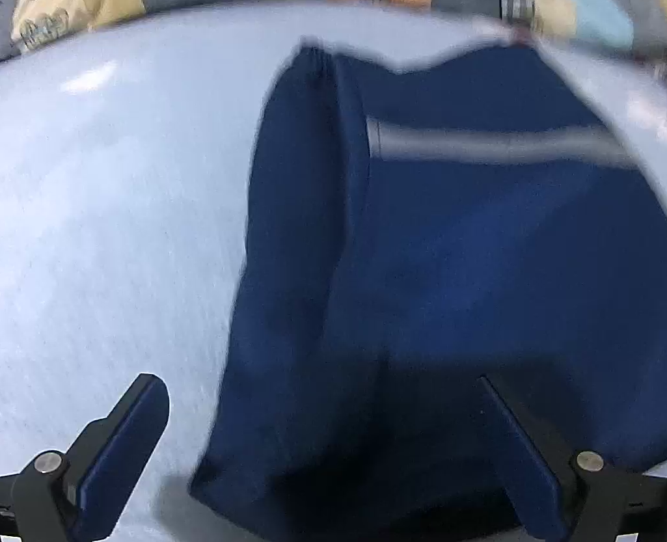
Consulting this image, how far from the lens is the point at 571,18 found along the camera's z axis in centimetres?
50.5

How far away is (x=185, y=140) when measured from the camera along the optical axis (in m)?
0.282

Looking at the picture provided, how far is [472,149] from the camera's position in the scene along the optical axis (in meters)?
0.204

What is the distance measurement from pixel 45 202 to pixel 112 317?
0.137 metres

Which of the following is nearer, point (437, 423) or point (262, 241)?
point (437, 423)

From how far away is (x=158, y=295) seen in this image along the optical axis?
0.641ft

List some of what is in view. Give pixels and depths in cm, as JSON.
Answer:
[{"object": "light-blue bedspread", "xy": [32, 244], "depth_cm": 21.4}]

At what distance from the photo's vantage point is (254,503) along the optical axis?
0.107 m

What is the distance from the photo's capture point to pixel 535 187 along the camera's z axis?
190 millimetres

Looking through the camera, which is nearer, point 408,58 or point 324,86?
point 324,86

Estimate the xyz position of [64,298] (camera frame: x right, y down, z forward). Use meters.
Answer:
(-0.152, 0.016, 0.191)

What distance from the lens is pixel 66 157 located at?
0.273 metres

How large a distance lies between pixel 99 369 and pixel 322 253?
122mm

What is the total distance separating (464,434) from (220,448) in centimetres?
8.2

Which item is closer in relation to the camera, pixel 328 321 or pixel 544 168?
pixel 328 321

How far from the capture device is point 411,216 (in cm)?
17.3

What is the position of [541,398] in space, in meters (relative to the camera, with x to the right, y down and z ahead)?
(0.080, 0.049, 0.134)

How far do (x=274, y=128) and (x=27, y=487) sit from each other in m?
0.191
